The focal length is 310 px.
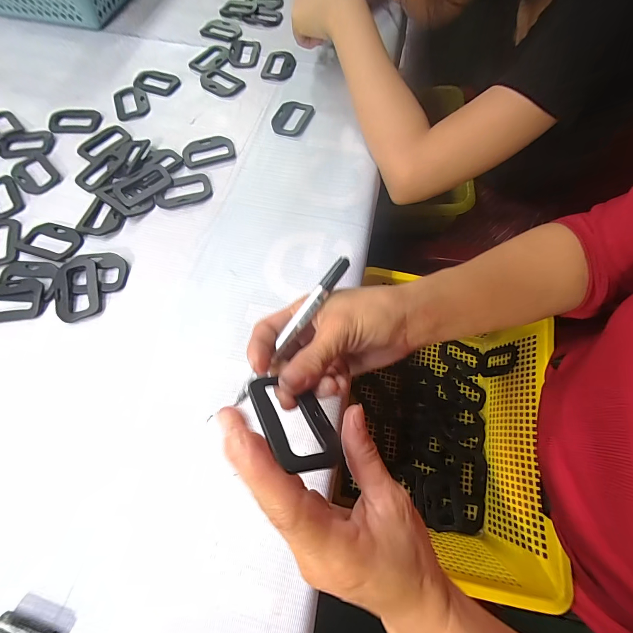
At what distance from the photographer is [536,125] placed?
1.036 ft

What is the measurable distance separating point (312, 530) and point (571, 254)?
28.2 cm

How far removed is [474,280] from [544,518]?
0.256 m

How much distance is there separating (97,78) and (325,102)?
1.068 ft

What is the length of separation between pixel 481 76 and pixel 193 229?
720mm

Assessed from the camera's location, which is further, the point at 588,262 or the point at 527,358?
the point at 527,358

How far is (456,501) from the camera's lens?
14.83 inches

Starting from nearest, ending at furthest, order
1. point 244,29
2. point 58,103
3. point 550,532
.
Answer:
point 550,532 < point 58,103 < point 244,29

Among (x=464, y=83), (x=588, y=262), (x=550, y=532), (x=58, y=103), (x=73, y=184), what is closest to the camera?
(x=588, y=262)

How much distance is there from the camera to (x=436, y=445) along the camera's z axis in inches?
15.92

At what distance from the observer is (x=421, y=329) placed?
0.218 meters

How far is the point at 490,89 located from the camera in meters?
0.320

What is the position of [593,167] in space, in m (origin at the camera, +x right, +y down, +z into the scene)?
(0.475, -0.256, 0.530)

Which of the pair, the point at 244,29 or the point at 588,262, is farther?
the point at 244,29

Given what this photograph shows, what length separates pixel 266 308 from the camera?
0.964 ft

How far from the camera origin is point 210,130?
390mm

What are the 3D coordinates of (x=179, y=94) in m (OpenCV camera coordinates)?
(-0.186, -0.303, 0.421)

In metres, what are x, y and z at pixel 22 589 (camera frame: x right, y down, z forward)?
(-0.200, 0.186, 0.211)

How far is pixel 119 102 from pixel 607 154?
0.752m

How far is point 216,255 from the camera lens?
1.039ft

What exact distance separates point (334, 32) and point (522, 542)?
23.44 inches

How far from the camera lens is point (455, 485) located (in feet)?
1.259

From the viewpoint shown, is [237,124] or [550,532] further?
[237,124]
